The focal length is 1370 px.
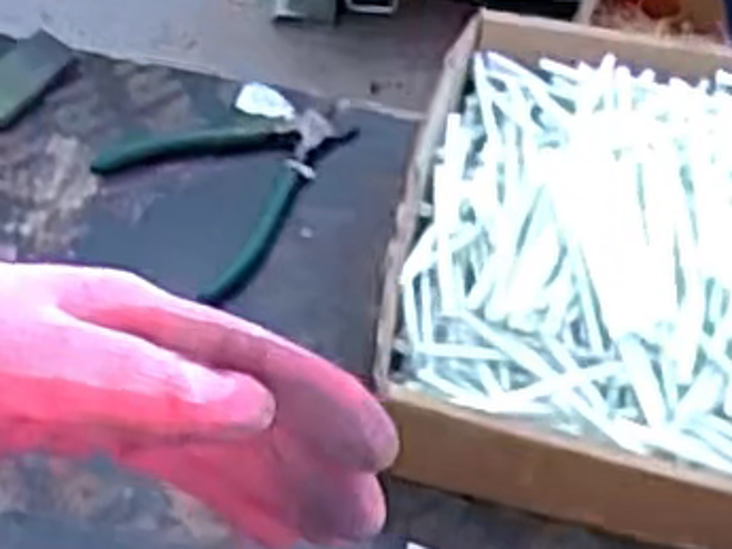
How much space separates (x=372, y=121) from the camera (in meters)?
0.797

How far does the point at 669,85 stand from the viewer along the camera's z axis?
697 millimetres

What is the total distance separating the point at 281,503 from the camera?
0.397 meters

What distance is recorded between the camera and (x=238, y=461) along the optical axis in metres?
0.392

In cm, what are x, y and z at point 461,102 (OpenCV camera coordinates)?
(5.1, -9.2, 73.2)

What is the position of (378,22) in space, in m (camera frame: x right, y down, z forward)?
(0.014, -0.290, 1.559)

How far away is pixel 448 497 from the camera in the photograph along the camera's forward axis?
680mm

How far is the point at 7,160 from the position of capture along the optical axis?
0.793 meters

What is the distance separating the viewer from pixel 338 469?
0.378m

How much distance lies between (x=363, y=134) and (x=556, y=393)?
0.235 m

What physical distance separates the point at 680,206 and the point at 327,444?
327mm

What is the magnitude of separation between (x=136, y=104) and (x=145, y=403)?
1.631 feet

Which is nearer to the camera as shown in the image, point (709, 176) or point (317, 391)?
point (317, 391)

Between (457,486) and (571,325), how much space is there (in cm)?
10.0

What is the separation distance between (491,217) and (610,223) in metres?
0.056

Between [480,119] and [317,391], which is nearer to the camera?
[317,391]

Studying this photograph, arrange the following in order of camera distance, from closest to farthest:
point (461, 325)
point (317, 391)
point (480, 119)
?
1. point (317, 391)
2. point (461, 325)
3. point (480, 119)

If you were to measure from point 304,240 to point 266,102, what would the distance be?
0.305 ft

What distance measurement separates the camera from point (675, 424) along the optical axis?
0.619 m

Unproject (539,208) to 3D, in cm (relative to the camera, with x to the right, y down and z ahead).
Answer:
(8.1, -3.1, 64.7)

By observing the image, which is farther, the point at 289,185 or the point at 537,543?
the point at 289,185

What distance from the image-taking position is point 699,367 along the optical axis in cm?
62.2

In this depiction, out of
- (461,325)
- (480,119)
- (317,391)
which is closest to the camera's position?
(317,391)
